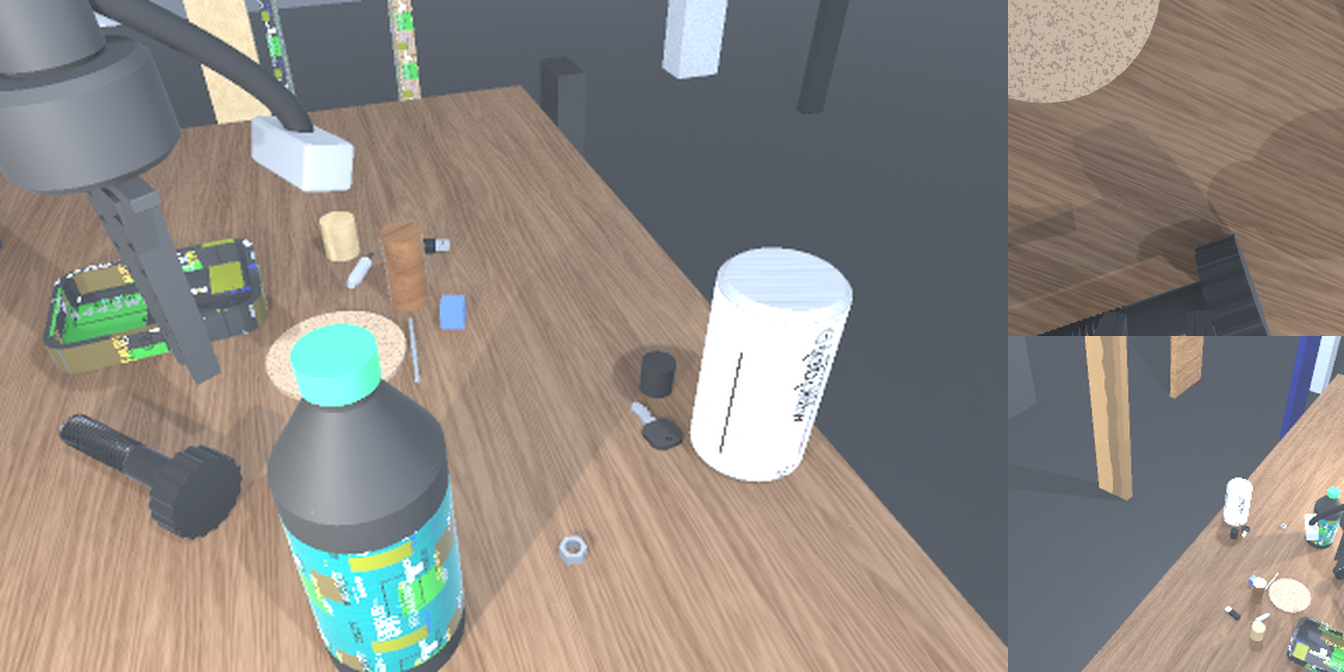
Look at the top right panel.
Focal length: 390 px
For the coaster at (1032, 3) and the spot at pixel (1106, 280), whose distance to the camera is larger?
spot at pixel (1106, 280)

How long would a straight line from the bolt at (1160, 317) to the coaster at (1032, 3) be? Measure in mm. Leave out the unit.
136

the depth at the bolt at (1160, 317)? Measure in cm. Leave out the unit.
16.4

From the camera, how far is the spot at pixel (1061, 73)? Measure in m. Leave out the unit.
0.159

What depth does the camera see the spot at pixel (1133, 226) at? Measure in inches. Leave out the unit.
7.3

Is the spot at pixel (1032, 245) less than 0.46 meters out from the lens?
yes

